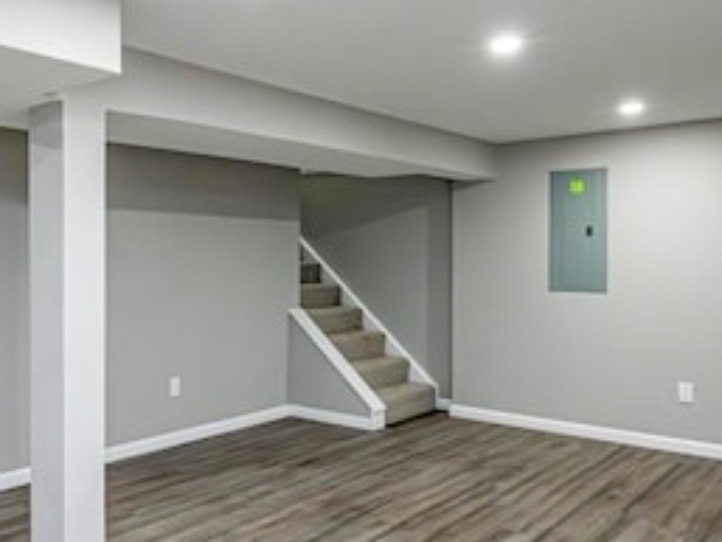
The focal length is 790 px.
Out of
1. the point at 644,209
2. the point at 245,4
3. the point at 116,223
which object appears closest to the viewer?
the point at 245,4

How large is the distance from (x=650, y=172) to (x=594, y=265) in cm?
74

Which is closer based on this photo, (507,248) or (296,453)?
(296,453)

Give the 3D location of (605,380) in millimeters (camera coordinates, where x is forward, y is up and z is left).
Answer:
(6293, -799, -1689)

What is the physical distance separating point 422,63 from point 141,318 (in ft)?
8.31

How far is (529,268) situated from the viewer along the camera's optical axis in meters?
6.60

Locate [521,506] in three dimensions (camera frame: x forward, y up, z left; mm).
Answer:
(4569, -1277, -811)

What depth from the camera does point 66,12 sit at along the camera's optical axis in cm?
249

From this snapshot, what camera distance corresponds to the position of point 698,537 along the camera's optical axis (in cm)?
426

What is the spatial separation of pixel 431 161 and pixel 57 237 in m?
3.36

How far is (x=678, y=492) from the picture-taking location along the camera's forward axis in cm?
502

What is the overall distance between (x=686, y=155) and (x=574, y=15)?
2984 millimetres

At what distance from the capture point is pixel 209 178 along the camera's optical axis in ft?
18.9

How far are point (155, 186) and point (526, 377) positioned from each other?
3.27 meters

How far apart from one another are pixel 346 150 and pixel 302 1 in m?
2.09

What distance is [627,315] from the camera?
6203 millimetres

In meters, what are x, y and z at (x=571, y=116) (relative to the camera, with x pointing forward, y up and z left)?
(5.52, 0.99, -1.28)

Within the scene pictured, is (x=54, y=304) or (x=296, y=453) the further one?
(x=296, y=453)

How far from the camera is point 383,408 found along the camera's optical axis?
6235 millimetres

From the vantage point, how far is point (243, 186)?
6080mm

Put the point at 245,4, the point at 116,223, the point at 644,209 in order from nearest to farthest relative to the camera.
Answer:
the point at 245,4, the point at 116,223, the point at 644,209

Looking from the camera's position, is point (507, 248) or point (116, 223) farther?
point (507, 248)

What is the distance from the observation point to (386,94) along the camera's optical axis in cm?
458
